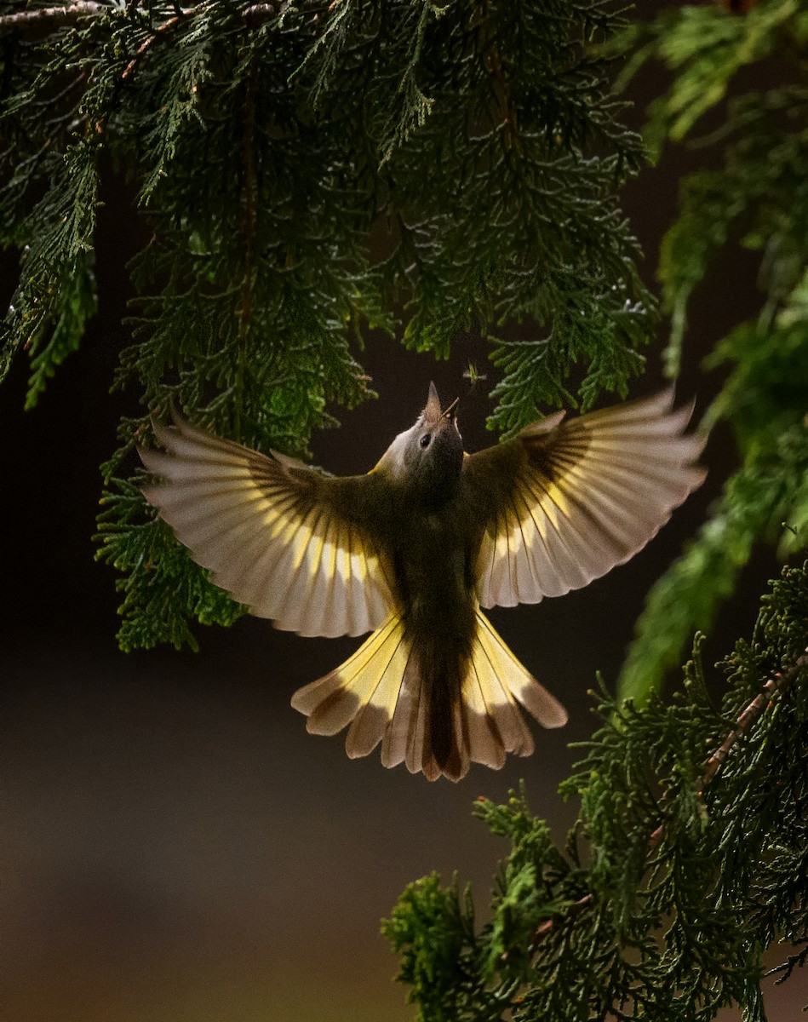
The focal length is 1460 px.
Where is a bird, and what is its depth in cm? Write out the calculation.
Position in the image: (426, 559)
Edge pixels: (221, 588), (700, 481)
Apparent size = sqrt((700 - 221)**2 + (588 - 481)**2) = 491 px
Actual size ~ 15.5 cm
Distance from the camera = focal length * actual size / apparent size = 1460 * 15.5 / 491 = 46.1 cm
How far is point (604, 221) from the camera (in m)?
0.50
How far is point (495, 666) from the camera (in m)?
0.48
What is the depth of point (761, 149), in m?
0.32
